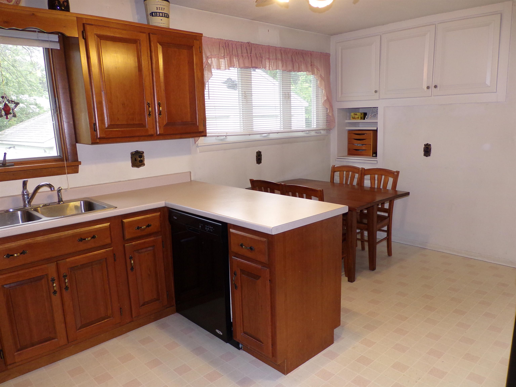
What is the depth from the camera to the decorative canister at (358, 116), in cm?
508.6
